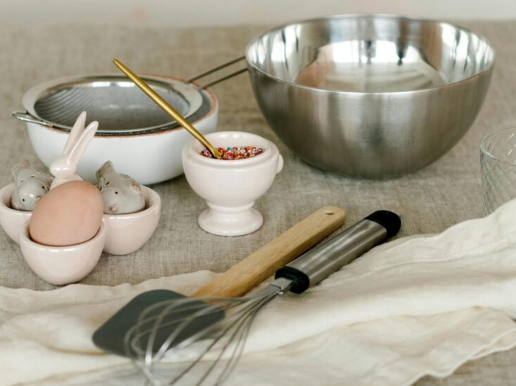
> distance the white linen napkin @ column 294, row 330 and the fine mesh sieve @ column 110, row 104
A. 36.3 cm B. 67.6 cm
A.
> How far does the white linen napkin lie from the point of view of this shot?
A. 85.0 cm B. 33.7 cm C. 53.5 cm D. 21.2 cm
A.
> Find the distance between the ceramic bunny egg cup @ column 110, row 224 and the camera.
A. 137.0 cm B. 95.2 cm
B.
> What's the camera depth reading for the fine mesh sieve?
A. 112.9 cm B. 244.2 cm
A.
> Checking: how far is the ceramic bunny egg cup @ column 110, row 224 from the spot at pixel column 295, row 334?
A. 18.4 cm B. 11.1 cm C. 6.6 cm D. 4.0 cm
A.
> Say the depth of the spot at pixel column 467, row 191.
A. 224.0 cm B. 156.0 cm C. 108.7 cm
C.
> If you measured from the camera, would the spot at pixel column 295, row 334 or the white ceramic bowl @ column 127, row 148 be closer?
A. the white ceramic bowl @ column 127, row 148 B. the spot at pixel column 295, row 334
B.
